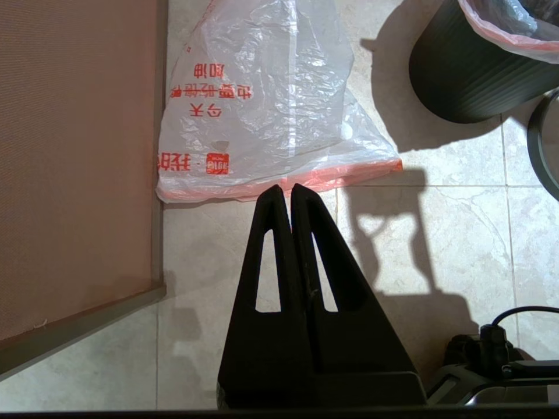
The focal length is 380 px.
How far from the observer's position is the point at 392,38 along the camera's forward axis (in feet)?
2.38

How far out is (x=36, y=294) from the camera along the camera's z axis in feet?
0.90

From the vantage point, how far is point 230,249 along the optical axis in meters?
0.65

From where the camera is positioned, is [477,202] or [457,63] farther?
[477,202]

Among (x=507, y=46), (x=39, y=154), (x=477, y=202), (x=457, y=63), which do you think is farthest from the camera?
(x=477, y=202)

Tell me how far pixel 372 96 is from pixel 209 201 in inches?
13.85

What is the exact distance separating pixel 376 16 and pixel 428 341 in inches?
23.35

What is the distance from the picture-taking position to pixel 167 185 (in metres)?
0.57

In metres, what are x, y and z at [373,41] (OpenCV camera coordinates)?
(0.172, -0.311, 0.722)

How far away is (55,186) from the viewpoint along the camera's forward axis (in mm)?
301

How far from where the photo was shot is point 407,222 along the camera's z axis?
0.69 metres

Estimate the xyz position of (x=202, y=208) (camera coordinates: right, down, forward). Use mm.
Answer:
(-136, -3, 655)

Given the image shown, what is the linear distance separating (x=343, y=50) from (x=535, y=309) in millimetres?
545

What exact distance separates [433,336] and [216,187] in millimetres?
443

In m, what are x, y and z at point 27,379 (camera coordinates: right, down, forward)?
(-0.416, 0.280, 0.596)

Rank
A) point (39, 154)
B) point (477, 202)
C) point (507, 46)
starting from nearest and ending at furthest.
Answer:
point (39, 154)
point (507, 46)
point (477, 202)

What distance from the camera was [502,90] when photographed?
560 millimetres

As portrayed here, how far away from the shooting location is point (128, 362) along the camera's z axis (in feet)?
2.01

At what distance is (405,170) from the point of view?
696 mm

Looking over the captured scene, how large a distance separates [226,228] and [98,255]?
28.7 cm

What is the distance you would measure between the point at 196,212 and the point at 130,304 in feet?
0.76

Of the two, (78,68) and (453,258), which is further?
(453,258)

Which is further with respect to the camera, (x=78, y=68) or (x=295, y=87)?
(x=295, y=87)
